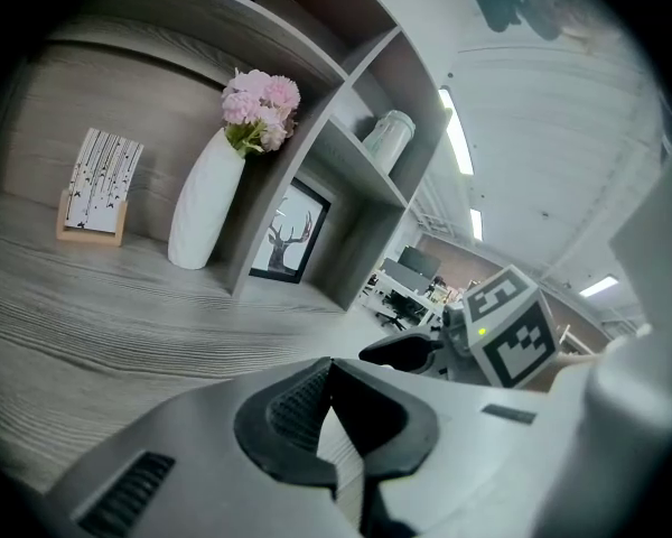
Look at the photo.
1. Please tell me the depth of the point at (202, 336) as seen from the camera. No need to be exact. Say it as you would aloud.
twelve centimetres
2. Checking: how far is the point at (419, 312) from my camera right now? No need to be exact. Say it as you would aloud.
two hundred sixty-five centimetres
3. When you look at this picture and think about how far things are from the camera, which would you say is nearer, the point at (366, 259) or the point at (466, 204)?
the point at (366, 259)
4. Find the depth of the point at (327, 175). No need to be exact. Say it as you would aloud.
thirty-five centimetres
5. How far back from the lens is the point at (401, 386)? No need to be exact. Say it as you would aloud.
six centimetres
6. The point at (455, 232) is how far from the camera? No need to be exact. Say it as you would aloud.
four hundred three centimetres
